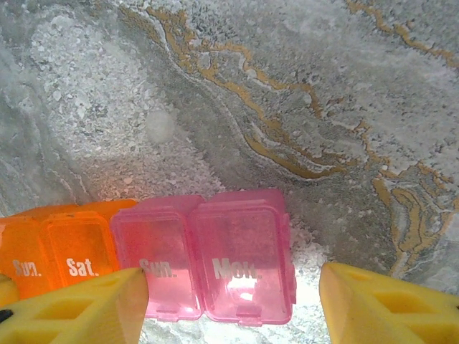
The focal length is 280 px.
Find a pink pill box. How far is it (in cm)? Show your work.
Position in the image: (214, 256)
Endpoints: (122, 268), (289, 255)
Size in the image = sqrt((289 - 122)^2 + (268 - 255)^2) = 168 px
Real size ≈ 5.6 cm
Depth = focal length * real size / size in the image = 280 * 5.6 / 168 = 9.3 cm
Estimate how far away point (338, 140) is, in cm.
9.1
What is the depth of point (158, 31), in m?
0.10
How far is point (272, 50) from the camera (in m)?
0.09
